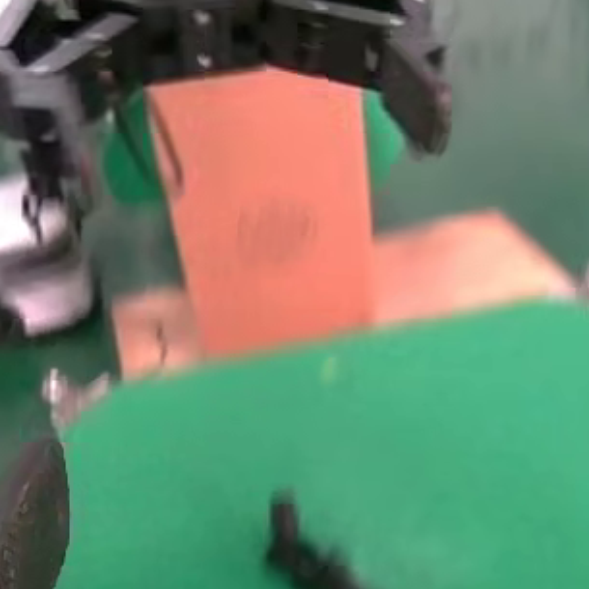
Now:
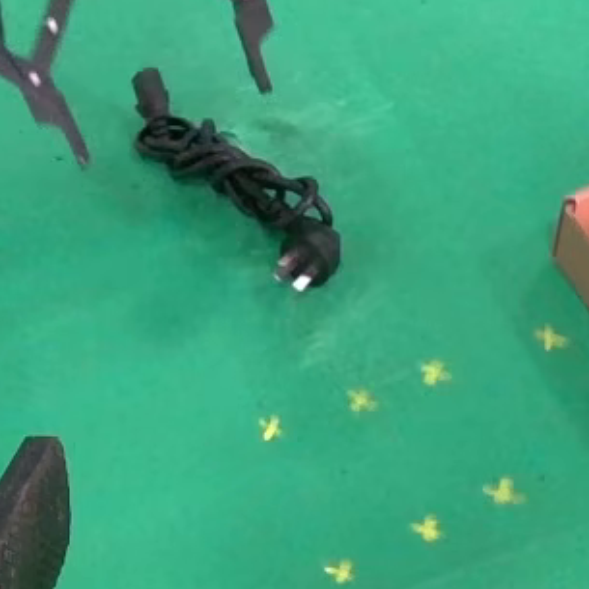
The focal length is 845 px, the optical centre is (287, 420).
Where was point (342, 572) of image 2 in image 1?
out of view
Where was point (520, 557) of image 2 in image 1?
out of view
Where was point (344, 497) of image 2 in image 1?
out of view
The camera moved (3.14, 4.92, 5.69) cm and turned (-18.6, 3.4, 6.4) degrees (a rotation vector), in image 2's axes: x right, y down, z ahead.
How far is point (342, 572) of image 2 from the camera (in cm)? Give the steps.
In image 1: out of view, so can't triangulate
Estimated depth ≈ 41.0 cm
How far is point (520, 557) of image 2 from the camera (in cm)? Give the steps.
In image 1: out of view, so can't triangulate
Estimated depth ≈ 41.0 cm
